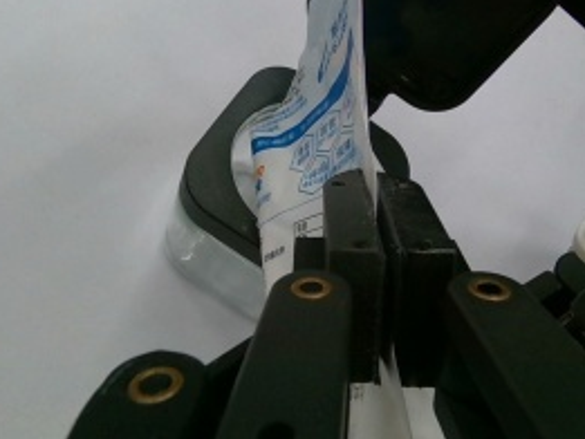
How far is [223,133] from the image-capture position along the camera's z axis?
17.1cm

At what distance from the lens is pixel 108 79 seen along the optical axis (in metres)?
0.26

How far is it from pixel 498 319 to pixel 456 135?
27.9 cm

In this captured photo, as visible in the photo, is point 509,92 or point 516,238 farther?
point 509,92

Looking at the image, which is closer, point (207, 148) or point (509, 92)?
point (207, 148)

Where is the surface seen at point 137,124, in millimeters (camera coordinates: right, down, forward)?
(-78, -49, 251)

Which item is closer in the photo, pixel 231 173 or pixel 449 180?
pixel 231 173

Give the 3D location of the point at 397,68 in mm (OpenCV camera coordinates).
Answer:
(41, -59, 184)

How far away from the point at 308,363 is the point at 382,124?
0.863 feet

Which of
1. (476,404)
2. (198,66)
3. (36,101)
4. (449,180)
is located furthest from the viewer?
(449,180)

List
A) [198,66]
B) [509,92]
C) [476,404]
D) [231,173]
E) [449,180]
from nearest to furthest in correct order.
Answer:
1. [476,404]
2. [231,173]
3. [198,66]
4. [449,180]
5. [509,92]

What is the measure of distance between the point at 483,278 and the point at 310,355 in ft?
0.11

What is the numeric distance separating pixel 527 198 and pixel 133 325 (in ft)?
0.86

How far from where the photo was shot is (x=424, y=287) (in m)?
0.08

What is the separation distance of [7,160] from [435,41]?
7.52 inches

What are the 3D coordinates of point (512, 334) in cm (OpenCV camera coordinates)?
(2.9, 1.5, 6.3)

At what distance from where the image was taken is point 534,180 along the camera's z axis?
33.3 centimetres

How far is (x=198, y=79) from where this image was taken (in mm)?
273

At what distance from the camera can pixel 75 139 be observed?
9.36 inches

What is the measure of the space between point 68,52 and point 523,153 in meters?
0.30

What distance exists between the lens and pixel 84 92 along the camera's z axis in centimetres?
24.8

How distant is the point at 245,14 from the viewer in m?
0.30

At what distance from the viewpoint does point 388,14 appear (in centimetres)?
17.2
